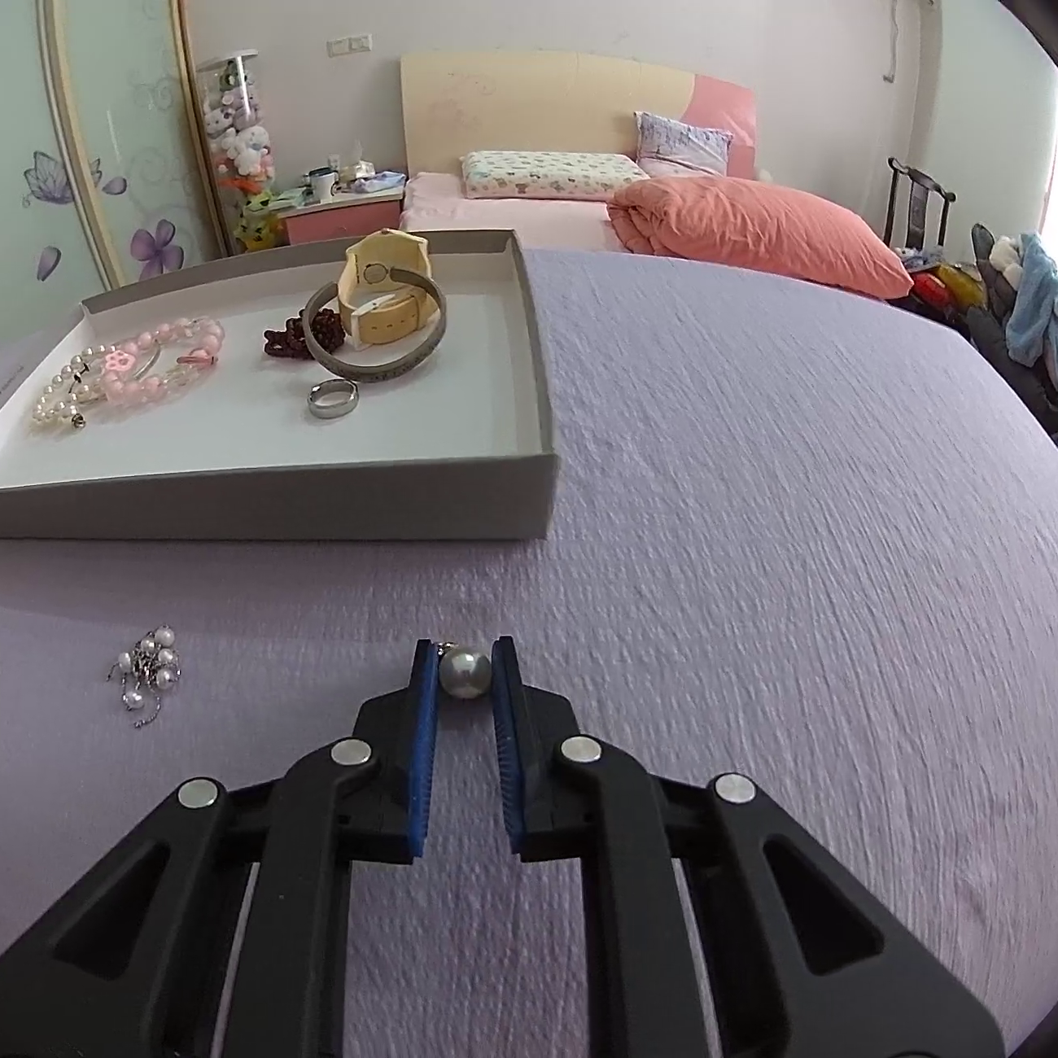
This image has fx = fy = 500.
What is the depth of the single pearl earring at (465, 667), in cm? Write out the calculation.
Actual size ~ 1.4 cm
Endpoints: (465, 645), (465, 699)
Size in pixels = 699 - 645 = 54 px
Depth = focal length * actual size / size in pixels = 500 * 1.4 / 54 = 13.0 cm
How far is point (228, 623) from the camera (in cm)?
13.9
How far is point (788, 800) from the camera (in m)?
0.097
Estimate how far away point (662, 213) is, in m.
0.831
